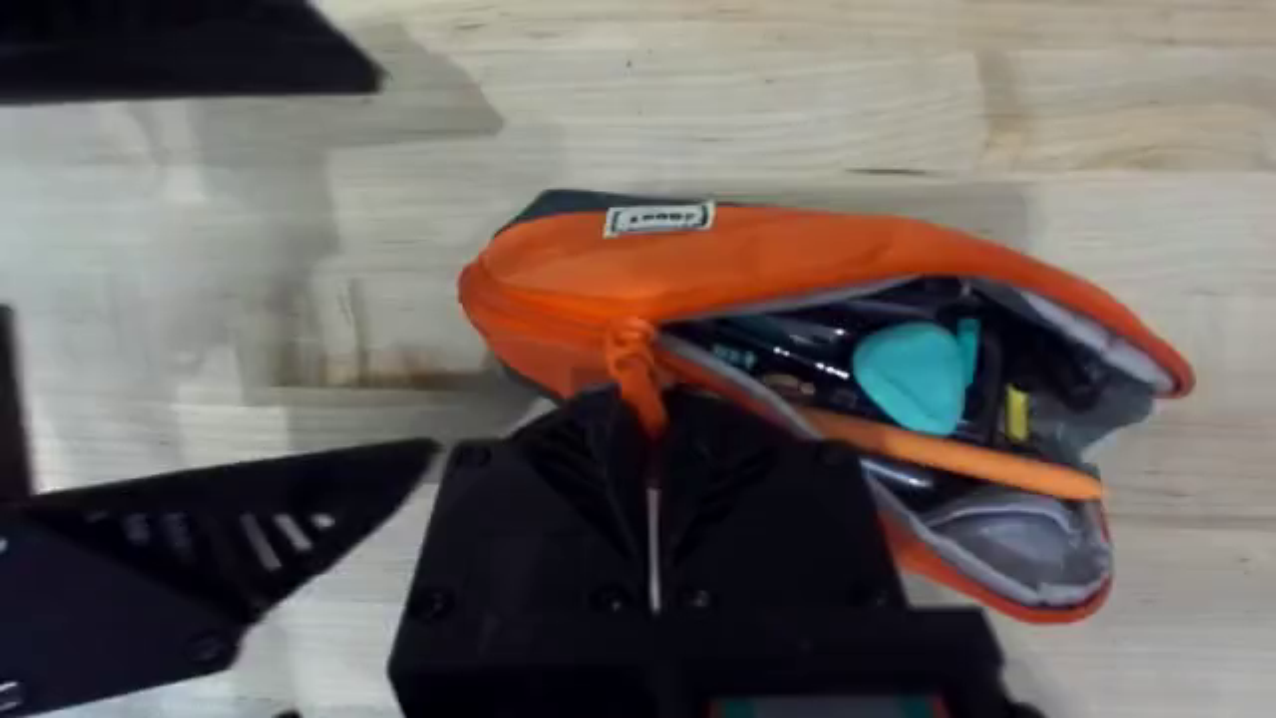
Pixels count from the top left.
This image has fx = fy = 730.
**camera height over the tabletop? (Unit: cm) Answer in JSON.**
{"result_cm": 29.2}

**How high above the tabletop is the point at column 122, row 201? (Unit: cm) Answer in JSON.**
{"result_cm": 0.0}

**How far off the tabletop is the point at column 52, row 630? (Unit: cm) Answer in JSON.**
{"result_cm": 15.7}

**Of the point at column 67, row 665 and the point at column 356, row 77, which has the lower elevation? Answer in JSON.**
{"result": "point at column 356, row 77"}

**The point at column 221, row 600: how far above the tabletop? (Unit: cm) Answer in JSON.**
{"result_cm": 14.5}

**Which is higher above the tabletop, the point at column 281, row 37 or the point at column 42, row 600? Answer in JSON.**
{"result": "point at column 42, row 600"}

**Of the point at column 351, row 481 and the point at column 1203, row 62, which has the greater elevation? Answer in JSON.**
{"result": "point at column 351, row 481"}

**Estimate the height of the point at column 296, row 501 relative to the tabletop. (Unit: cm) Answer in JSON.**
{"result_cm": 12.8}

